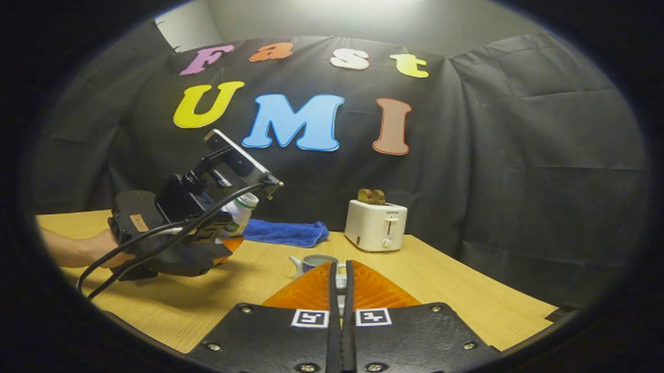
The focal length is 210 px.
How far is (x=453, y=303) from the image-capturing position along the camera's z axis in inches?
9.89

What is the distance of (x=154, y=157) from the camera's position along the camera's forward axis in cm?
66.4

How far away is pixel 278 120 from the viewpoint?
2.379 ft

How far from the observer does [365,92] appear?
781mm

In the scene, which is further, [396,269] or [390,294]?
[396,269]

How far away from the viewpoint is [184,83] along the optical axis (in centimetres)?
71.3

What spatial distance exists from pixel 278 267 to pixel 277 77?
2.784 feet

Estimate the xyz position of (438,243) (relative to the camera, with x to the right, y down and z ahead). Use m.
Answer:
(0.427, 0.258, 0.720)

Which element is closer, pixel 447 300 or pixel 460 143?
pixel 447 300

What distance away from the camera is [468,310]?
8.68 inches

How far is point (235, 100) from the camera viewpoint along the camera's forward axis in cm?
73.3

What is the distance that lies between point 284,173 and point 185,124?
520 millimetres

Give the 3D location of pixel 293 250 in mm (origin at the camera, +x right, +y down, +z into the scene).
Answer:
(-100, 190, 508)

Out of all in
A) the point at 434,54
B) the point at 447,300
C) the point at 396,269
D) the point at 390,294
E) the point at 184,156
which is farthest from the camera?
the point at 434,54

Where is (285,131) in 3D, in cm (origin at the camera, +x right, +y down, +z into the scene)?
(-17.0, -23.0, 72.0)

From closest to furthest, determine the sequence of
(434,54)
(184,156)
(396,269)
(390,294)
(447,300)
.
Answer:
(390,294) < (447,300) < (396,269) < (184,156) < (434,54)

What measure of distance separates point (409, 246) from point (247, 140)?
0.700 m

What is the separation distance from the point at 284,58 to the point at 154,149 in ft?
2.605

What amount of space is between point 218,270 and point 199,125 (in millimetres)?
680

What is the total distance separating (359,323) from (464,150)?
864mm

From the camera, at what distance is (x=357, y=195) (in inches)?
29.43

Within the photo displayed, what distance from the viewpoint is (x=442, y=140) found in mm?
760

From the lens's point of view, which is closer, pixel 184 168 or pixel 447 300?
pixel 447 300
